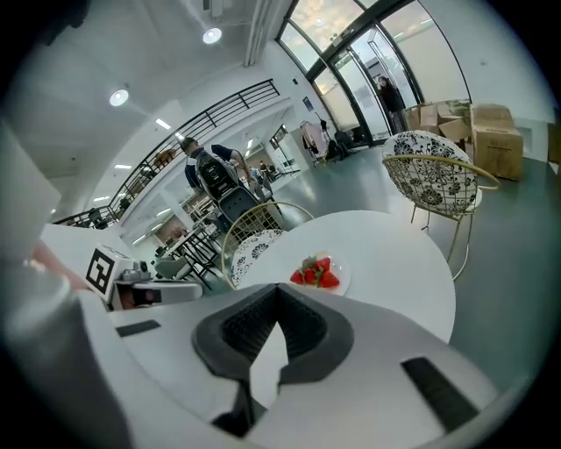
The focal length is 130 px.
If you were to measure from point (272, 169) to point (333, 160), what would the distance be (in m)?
2.803

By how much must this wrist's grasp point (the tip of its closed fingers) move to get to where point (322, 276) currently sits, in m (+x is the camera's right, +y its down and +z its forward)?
(0.095, 0.062, 0.148)

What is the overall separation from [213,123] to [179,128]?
1231 mm

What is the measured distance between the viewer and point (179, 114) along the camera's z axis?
10.436 ft

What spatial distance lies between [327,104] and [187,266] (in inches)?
210.68

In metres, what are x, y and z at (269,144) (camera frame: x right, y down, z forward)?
(-0.437, -3.429, 5.456)

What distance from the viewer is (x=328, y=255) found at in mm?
315

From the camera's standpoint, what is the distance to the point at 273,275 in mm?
359

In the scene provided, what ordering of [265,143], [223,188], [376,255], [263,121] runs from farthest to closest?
[265,143] → [263,121] → [223,188] → [376,255]

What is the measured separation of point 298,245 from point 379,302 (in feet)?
0.896

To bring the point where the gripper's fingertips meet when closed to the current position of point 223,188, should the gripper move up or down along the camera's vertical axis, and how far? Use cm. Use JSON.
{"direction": "up", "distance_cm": 38.5}

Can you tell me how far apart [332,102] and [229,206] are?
14.182 ft

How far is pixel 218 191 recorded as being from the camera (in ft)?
4.260

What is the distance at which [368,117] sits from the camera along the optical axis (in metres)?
2.474

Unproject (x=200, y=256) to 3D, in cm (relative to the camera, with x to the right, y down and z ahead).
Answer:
(-158.0, 71.2, 238.7)

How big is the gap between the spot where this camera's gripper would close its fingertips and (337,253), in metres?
0.247

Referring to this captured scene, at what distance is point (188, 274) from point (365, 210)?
7.236 feet

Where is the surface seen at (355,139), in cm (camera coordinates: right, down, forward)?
(228.2, -243.4, 330.9)

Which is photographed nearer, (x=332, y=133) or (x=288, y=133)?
(x=332, y=133)

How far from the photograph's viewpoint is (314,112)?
344.3 centimetres

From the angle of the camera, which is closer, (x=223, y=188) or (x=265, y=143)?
(x=223, y=188)

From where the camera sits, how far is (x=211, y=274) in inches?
84.15

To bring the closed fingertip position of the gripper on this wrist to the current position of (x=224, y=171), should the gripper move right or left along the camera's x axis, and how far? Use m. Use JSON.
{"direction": "left", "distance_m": 0.542}

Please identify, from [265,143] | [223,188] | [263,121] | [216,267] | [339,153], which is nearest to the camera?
[223,188]

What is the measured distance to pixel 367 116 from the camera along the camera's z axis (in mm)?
2473

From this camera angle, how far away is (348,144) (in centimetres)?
338.7

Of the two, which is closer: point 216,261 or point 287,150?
point 216,261
